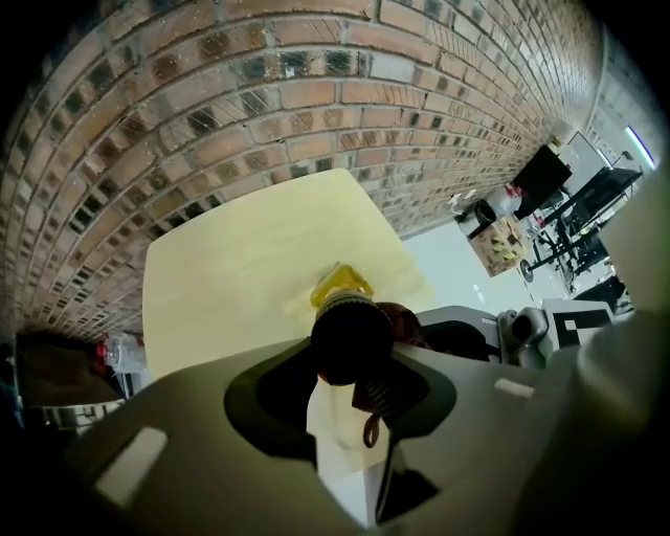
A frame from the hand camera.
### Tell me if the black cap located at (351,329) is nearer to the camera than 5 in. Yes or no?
yes

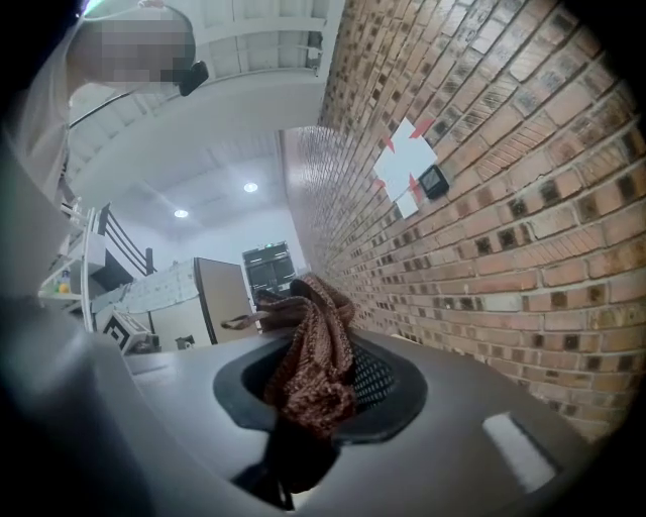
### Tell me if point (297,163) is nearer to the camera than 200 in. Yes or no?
yes

